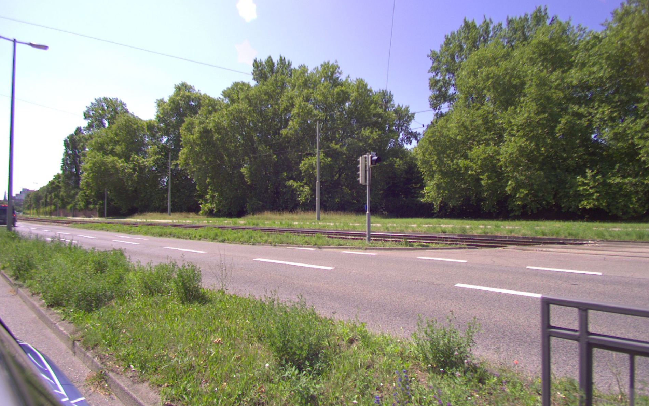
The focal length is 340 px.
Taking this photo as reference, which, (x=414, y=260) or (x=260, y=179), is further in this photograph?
(x=260, y=179)

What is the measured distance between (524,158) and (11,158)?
1466 inches

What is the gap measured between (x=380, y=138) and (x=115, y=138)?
177 feet

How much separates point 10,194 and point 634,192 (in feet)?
138

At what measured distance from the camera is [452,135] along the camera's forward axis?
39043 mm

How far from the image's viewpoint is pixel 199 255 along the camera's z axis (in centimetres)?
1194

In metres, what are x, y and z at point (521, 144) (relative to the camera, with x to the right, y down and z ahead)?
(18.20, -5.32, 31.80)

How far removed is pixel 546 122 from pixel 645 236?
24346 mm

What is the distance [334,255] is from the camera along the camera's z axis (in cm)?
1189

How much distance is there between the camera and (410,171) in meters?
54.1

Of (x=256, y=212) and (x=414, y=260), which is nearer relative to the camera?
(x=414, y=260)

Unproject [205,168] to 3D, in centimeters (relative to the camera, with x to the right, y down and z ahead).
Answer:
(-1654, -464, 4720)

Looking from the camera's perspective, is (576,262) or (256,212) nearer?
(576,262)

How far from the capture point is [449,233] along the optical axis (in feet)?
63.1

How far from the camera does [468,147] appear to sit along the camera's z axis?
39392mm

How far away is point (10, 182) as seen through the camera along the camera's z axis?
14.3 m

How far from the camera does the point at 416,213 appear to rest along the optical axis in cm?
5066

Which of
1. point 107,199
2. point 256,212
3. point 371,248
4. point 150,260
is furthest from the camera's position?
point 107,199

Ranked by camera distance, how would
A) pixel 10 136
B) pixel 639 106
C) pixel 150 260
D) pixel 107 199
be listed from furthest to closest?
pixel 107 199
pixel 639 106
pixel 10 136
pixel 150 260

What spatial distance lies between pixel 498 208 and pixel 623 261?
38227mm

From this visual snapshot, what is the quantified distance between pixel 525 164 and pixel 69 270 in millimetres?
38029

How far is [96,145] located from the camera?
63246 millimetres

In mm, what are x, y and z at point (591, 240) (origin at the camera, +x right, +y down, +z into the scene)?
(11660, 1594, 15049)
